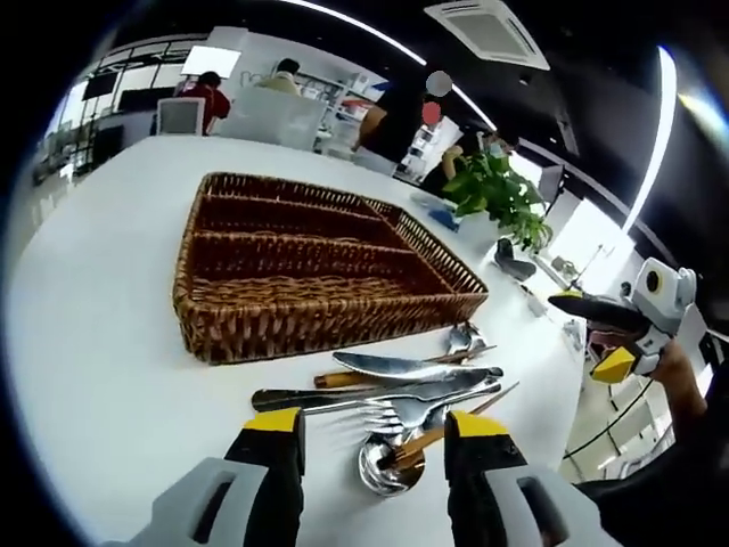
depth to pixel (246, 401): 0.125 metres
pixel (193, 310) depth estimate: 0.097 metres
pixel (227, 372) observed depth: 0.132 metres
pixel (523, 357) z-depth: 0.329 metres
depth of pixel (461, 202): 0.662 metres
